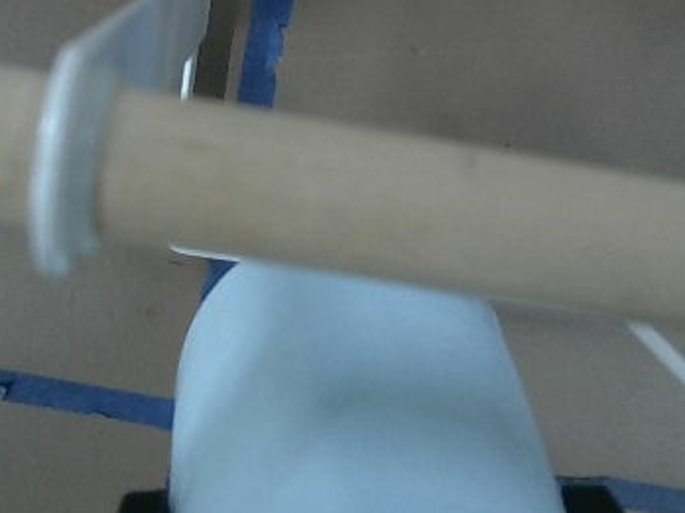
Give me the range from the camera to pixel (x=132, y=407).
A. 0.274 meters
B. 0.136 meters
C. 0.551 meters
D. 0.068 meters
A.
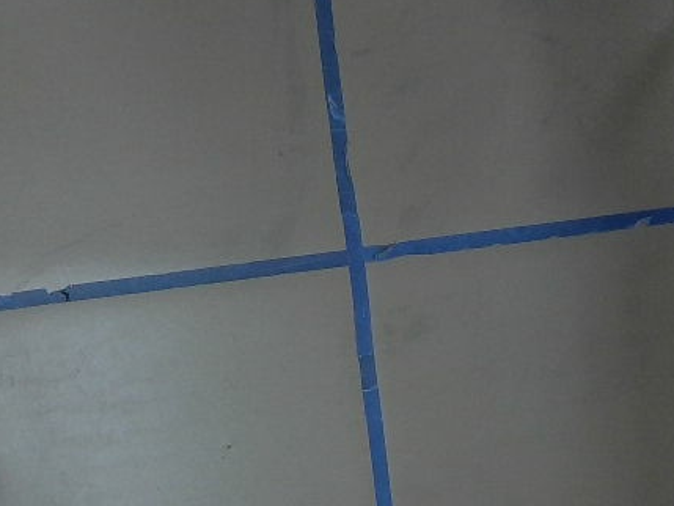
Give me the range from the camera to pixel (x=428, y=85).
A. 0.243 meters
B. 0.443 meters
B.
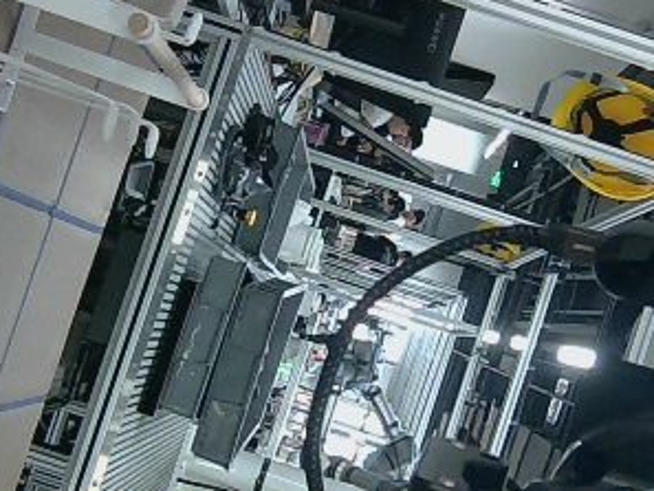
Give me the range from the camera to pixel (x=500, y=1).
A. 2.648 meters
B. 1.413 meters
B.
